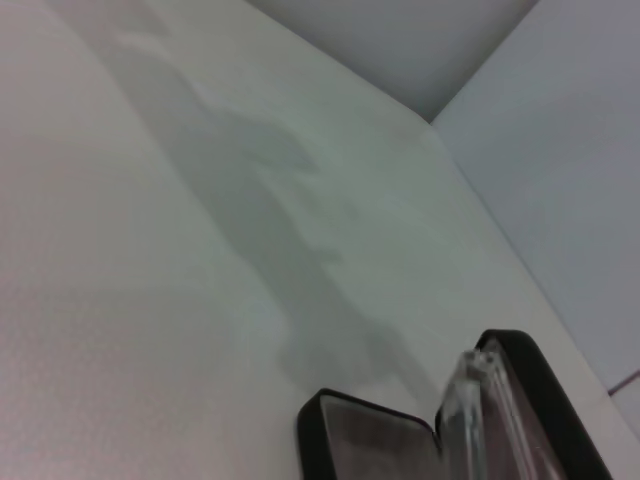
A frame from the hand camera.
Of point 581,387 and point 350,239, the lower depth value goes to point 350,239.
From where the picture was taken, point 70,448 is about 18.0 centimetres away.
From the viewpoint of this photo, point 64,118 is 29.3 centimetres away.
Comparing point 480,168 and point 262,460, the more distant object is point 480,168.
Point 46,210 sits 24.1 centimetres from the camera.
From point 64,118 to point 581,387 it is 41.2 centimetres.
